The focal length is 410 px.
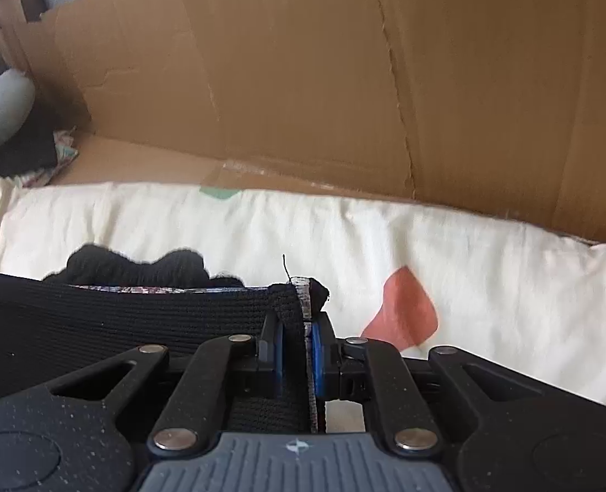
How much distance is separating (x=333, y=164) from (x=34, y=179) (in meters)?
0.430

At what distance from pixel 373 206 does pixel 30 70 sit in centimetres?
61.3

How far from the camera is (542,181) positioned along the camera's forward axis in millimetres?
251

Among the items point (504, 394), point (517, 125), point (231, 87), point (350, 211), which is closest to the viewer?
point (504, 394)

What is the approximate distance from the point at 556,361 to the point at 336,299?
14.5cm

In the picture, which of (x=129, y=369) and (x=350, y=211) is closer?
(x=129, y=369)

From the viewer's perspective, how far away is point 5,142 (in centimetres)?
47.9

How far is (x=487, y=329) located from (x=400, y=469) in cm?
19.7

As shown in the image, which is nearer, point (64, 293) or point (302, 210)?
point (64, 293)

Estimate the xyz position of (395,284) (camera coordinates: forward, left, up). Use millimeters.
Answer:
(253, -57, -24)

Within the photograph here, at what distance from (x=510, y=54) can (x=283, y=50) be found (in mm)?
181

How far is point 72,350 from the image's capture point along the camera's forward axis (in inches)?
6.48

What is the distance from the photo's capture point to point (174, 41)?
0.364m

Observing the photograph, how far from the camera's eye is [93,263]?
0.270 meters

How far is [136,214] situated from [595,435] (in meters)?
0.386

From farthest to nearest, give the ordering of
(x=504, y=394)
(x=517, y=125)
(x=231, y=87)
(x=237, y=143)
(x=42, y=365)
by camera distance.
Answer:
(x=237, y=143)
(x=231, y=87)
(x=517, y=125)
(x=42, y=365)
(x=504, y=394)

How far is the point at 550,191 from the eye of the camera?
253 millimetres

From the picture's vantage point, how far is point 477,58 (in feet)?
0.685

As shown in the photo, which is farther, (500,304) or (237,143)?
(237,143)

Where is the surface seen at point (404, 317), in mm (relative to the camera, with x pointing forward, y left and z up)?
(237, -60, -42)

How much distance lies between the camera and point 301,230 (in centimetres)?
32.0

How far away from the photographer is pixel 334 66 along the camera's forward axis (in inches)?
11.40

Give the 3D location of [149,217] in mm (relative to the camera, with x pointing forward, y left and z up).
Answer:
(365, 143, 26)
